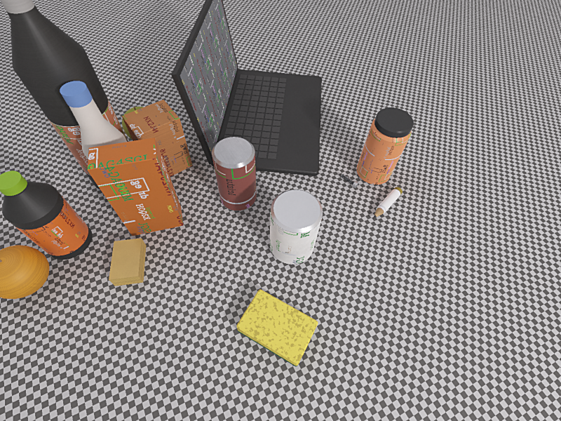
**If I'm looking through this camera, how far away is pixel (x=204, y=114)?
1) 99 cm 2) 59 cm**
2

**What distance separates the can near (x=235, y=172) from the camera?
1) 50 cm 2) 79 cm 3) 125 cm**
1

**Can you tell how far the laptop near (x=247, y=100) is from the camera?
1) 74 cm 2) 44 cm**
1

